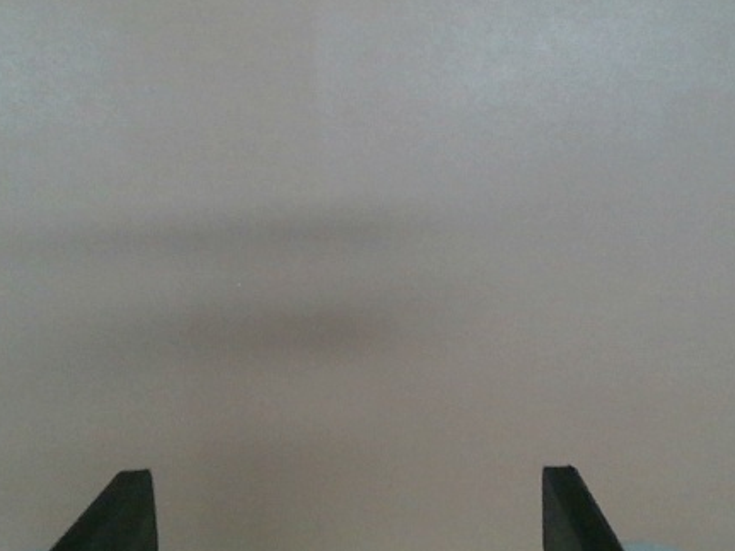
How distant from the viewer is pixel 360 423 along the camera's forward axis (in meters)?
0.658

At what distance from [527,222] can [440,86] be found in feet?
0.481

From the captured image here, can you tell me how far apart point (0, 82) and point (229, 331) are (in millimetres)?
320

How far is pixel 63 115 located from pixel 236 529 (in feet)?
1.465

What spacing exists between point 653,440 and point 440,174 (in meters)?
0.327

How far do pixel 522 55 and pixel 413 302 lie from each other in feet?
0.805

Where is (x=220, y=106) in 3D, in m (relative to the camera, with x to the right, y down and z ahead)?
(-0.135, -0.156, 0.606)

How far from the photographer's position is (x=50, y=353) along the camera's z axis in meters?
0.680

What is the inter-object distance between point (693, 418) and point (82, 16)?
684 millimetres

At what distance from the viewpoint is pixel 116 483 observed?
0.160 meters

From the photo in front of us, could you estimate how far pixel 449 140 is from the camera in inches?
23.19

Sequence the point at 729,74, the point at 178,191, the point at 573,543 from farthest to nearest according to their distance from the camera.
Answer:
the point at 178,191 → the point at 729,74 → the point at 573,543

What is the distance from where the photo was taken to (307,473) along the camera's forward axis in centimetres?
67.7

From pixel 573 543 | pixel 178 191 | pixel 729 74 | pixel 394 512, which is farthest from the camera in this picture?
pixel 394 512

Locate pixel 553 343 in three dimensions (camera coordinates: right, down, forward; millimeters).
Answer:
(175, 64, 619)

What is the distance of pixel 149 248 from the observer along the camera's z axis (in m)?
0.644

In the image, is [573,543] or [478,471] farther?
[478,471]

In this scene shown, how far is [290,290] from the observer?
63.7cm

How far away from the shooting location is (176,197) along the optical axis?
0.630 metres

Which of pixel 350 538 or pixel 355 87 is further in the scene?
pixel 350 538

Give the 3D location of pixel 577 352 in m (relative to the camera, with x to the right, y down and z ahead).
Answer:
(0.198, 0.072, 0.618)

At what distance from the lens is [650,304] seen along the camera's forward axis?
0.601m

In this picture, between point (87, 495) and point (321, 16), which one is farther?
point (87, 495)
